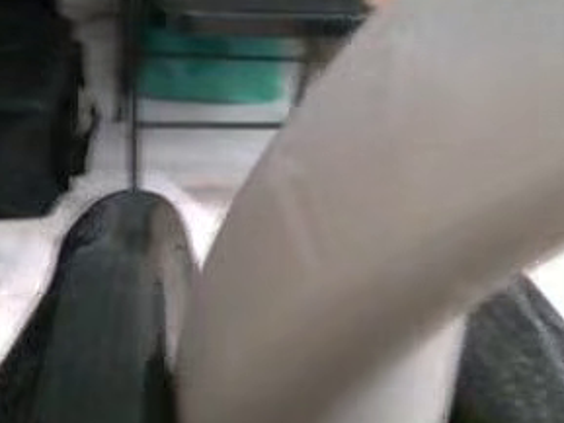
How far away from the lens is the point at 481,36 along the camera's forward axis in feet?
0.258

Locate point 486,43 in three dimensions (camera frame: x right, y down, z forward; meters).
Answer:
(0.019, -0.016, 0.078)

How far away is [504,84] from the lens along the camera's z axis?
7.5cm

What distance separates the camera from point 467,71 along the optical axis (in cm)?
7.8

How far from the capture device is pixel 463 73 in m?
0.079

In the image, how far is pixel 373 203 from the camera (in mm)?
81

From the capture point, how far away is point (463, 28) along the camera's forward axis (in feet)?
0.264

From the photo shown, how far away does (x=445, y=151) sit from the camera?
78 mm

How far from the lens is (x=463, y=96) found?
0.256 feet

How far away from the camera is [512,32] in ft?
0.251
